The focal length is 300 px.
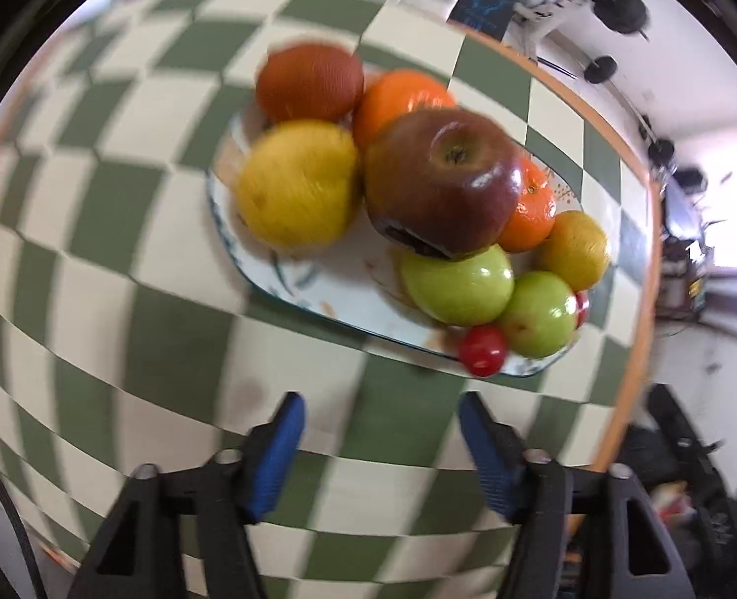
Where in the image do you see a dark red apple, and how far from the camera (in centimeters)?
(442, 179), 9.4 centimeters

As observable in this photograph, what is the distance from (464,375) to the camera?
20.0cm

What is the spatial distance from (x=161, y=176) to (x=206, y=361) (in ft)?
0.40

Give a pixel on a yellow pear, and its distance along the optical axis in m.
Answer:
(297,181), 0.113 m

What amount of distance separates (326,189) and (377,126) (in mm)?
43

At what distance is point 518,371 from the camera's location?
0.587 ft

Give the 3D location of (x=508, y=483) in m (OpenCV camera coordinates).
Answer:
(0.040, 0.052, 0.067)

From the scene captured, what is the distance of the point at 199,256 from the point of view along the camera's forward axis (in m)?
0.16

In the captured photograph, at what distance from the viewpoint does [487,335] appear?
150 mm

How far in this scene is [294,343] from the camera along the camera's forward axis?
17.3cm

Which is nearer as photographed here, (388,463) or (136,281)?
(136,281)

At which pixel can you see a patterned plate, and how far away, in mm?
(328, 293), 161 mm

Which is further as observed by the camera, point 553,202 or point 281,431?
point 553,202

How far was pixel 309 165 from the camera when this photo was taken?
113mm

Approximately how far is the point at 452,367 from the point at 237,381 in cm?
14.0

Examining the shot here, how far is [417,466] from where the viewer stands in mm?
195

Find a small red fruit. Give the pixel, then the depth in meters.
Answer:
[481, 350], 0.147 meters

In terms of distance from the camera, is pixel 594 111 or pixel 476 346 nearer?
pixel 476 346

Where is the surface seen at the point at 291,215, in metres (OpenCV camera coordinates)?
(-0.031, -0.035, 0.117)

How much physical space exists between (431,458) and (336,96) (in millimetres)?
235

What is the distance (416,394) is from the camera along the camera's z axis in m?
0.19
